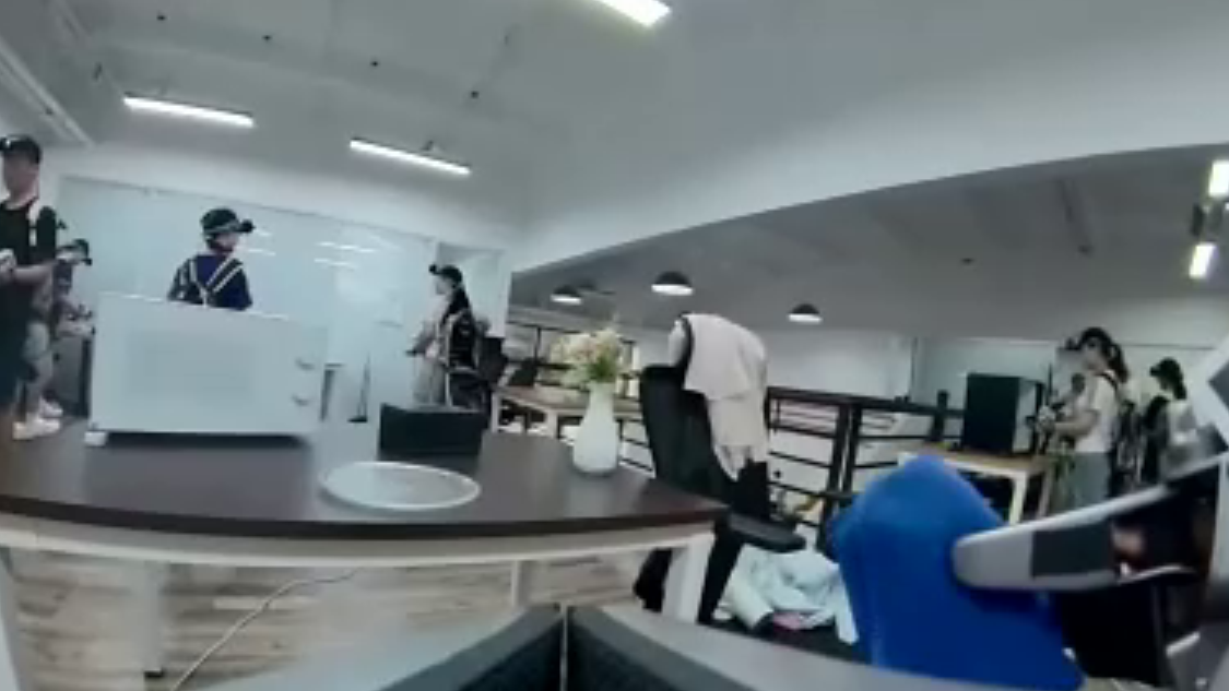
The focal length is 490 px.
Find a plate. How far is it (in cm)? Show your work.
Location: (394, 486)
Edges: (322, 486), (476, 486)
Size in the image = 476 − 322 = 154 px
True size ≈ 25.0 cm
Depth = focal length × true size / size in the image = 490 × 25.0 / 154 = 79.5 cm
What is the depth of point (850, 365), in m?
4.97
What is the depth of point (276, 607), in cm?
158.6
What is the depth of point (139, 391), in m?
0.74
